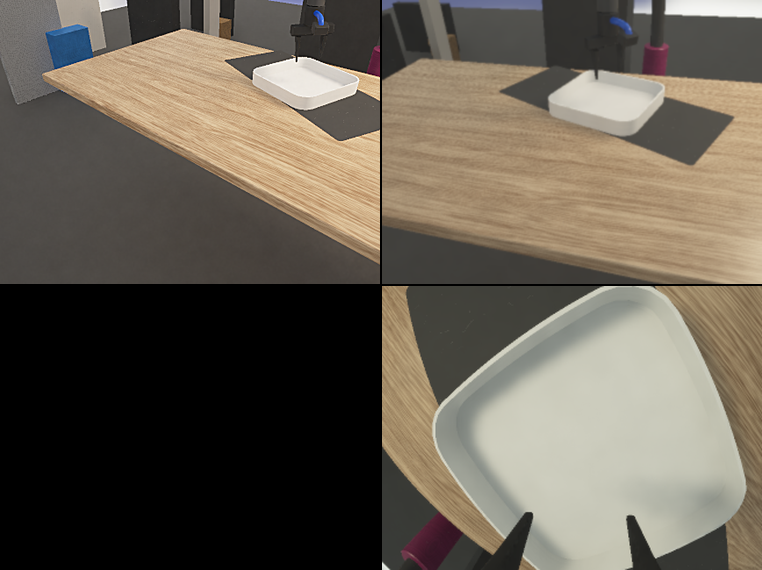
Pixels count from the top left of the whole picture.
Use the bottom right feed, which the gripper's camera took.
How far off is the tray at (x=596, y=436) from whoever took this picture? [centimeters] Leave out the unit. 20.7
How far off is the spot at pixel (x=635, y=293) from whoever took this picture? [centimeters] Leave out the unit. 14.5
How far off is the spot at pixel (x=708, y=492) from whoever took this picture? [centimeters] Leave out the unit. 20.8
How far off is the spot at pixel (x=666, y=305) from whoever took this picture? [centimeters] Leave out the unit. 13.3
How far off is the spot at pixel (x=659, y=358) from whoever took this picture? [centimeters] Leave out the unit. 17.8
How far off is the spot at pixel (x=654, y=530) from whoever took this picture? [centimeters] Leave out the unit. 23.1
